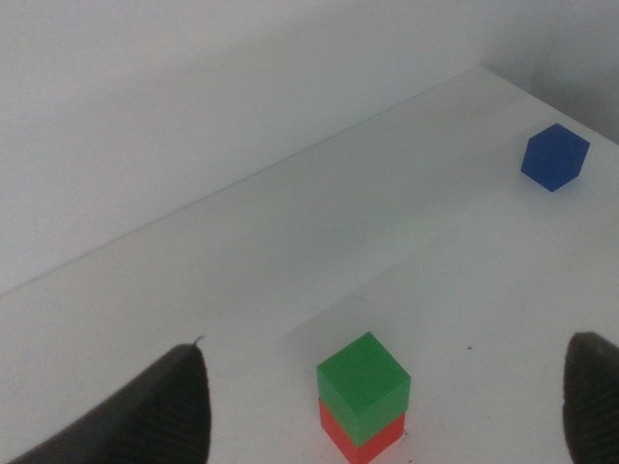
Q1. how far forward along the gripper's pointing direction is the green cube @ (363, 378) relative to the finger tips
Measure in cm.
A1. 26 centimeters

